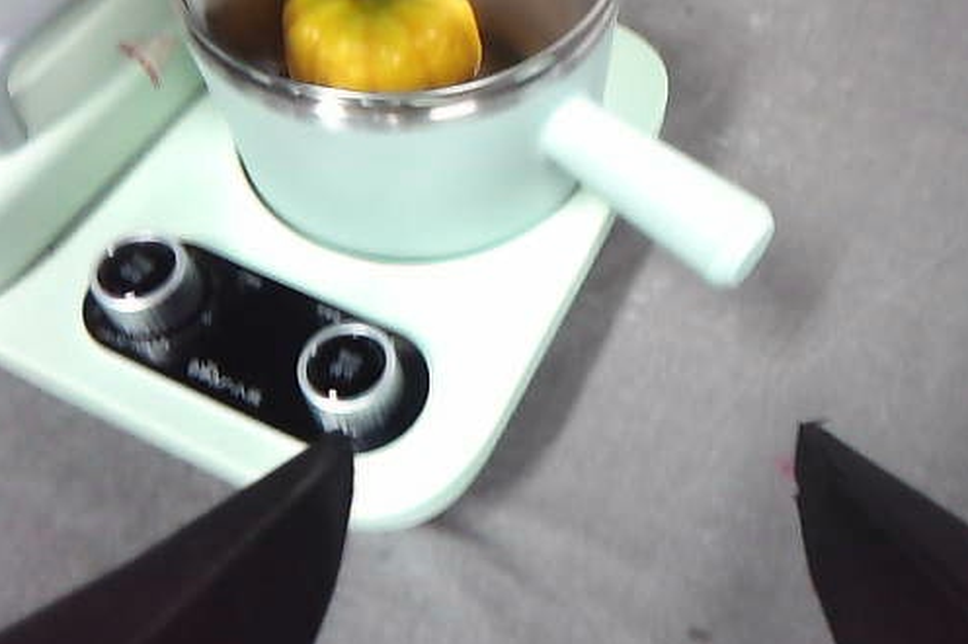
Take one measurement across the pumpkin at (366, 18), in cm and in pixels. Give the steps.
Actual size ≈ 7.6 cm
Edges: (282, 18), (475, 18)
Size in pixels = 475 − 282 = 193 px
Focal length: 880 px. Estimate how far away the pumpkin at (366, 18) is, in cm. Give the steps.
Depth = focal length × actual size ÷ size in pixels = 880 × 7.6 ÷ 193 = 34.7 cm
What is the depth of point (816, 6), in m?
0.51
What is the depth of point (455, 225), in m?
0.33
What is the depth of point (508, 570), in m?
0.33
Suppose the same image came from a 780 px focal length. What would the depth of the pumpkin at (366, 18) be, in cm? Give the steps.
Depth = focal length × actual size ÷ size in pixels = 780 × 7.6 ÷ 193 = 30.7 cm
